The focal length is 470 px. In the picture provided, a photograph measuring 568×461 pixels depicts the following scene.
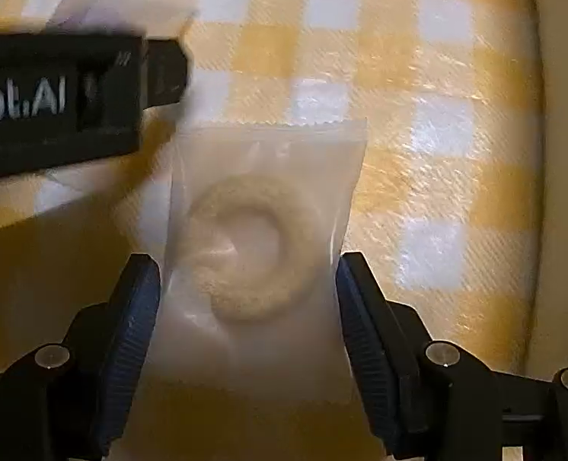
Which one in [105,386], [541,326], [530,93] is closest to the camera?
[105,386]

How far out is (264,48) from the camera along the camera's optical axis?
13.9 cm

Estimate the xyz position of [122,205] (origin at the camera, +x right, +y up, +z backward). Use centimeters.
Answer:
(-4.7, 0.7, -13.2)

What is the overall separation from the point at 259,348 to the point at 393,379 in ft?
0.166

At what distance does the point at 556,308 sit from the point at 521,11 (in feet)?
0.325

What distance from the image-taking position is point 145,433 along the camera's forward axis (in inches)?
4.70

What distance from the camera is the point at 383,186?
129 mm

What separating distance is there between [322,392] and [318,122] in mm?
75

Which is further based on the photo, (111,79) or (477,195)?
(477,195)

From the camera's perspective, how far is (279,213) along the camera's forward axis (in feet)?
0.395

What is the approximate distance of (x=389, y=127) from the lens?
0.432 feet

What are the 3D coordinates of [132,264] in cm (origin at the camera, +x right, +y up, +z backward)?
(-3.5, -0.9, -10.6)

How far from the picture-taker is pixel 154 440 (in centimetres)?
11.9

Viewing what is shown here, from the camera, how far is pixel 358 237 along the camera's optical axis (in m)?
0.127

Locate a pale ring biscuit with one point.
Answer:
(253, 255)

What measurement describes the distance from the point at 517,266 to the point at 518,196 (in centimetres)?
2.0

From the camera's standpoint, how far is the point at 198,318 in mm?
124

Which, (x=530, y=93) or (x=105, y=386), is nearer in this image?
(x=105, y=386)
